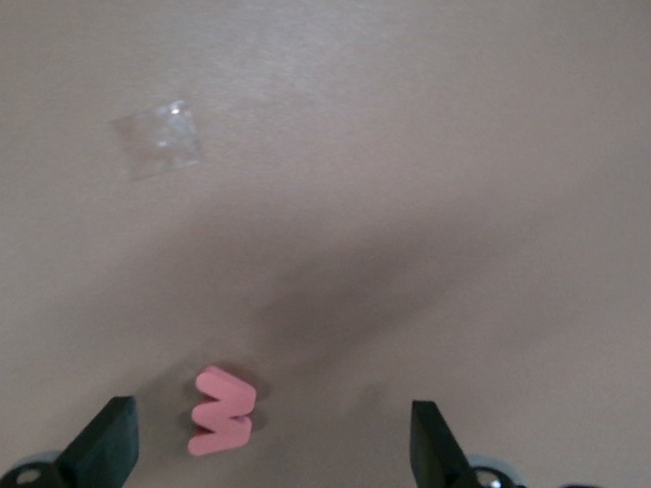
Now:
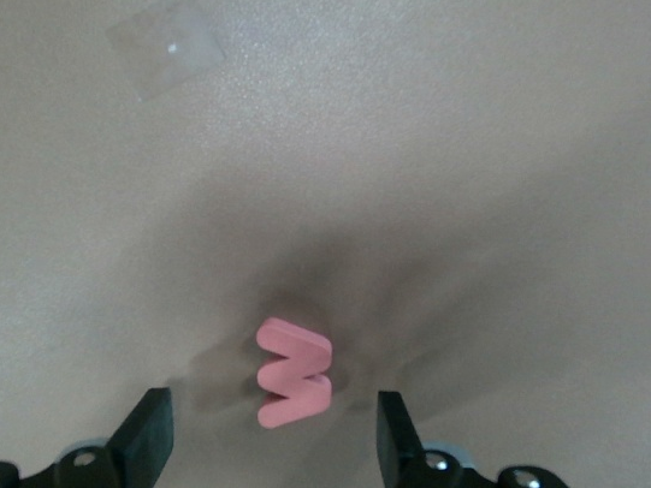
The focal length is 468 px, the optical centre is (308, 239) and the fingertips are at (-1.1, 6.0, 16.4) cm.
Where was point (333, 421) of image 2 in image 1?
[250, 454]
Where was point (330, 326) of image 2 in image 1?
[257, 378]
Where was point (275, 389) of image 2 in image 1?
[205, 424]
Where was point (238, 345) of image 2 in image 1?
[180, 385]
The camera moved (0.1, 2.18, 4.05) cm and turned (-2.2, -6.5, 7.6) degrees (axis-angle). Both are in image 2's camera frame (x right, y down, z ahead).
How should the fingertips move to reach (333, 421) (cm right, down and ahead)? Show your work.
Match in image 1: (250, 454)
Lens distortion: small, but the shift is too small to rely on once the turn is undone
Depth ≈ 16.1 cm
Right of the camera = (x − centre x) × depth / focal length = (333 − 308) × 16.1 / 468 = 0.9 cm
Down from the camera = (y − centre y) × depth / focal length = (421 − 239) × 16.1 / 468 = 6.3 cm
Offset = (right, down, depth) − fingertips = (0.9, 6.3, 16.1) − (-1.1, 6.0, 16.4) = (2.0, 0.3, -0.3) cm
Between the fingers? yes
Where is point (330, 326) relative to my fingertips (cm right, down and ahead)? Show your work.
Match in image 1: (257, 378)
Lens distortion: small
With the camera's turn undone = (257, 378) rotated by (2.2, 6.5, -7.6) degrees = (328, 360)
Parallax in y = 360 − 326 = 34 px
Pixels from centre = 360 − 239 = 121 px
Depth = (focal length × move down − pixels from centre × move ahead) / parallax = (468 × 2.18 − 121 × 4.05) / 34 = (1020.24 − 490.05) / 34 = 530.19 / 34 = 15.6 cm
Right of the camera = (x − centre x) × depth / focal length = (330 − 308) × 15.6 / 468 = 0.7 cm
Down from the camera = (y − centre y) × depth / focal length = (326 − 239) × 15.6 / 468 = 2.9 cm
Offset = (right, down, depth) − fingertips = (0.7, 2.9, 15.6) − (-1.1, 6.0, 16.4) = (1.8, -3.1, -0.8) cm
Between the fingers? no
